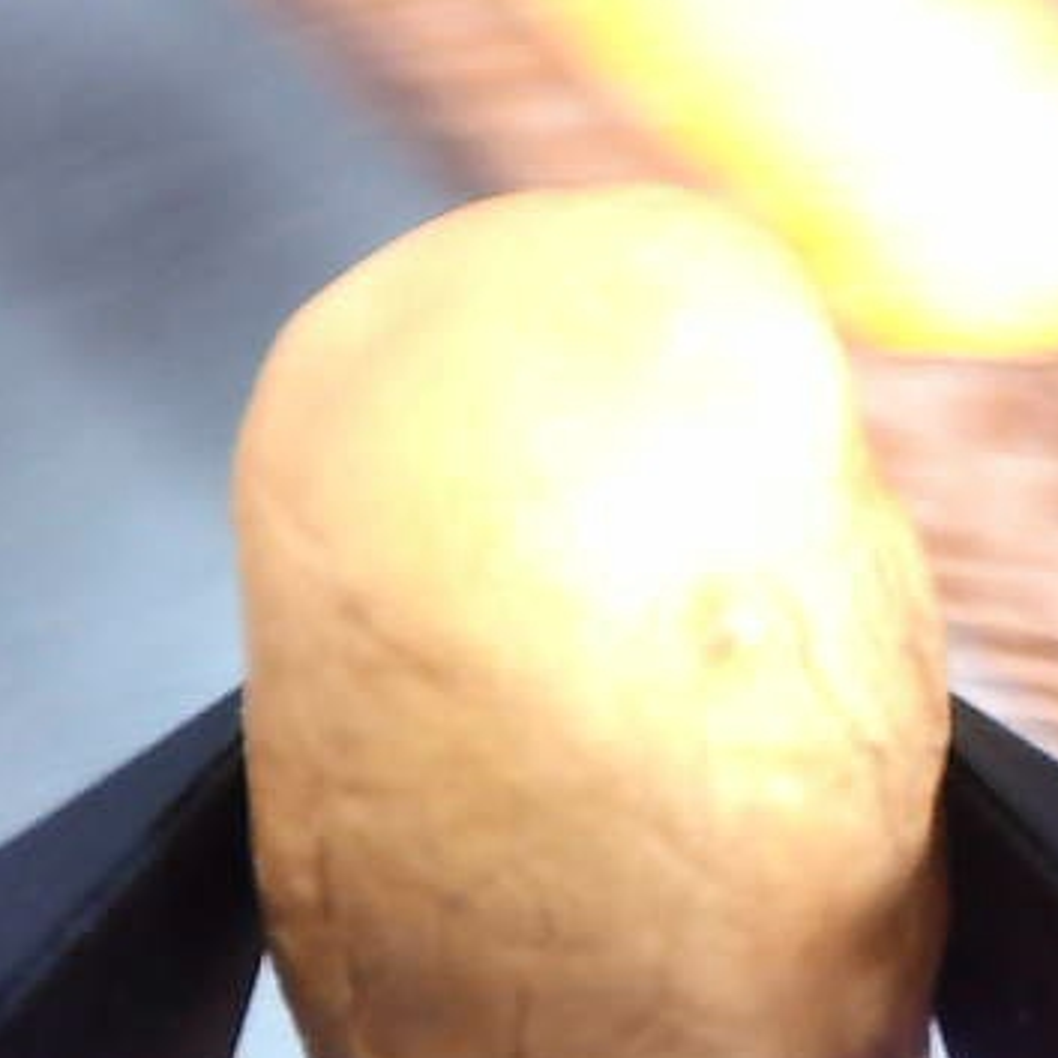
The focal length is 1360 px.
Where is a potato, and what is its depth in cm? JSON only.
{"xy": [594, 702], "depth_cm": 8.4}
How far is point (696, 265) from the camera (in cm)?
9.5
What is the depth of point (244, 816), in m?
0.110
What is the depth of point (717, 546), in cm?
8.7
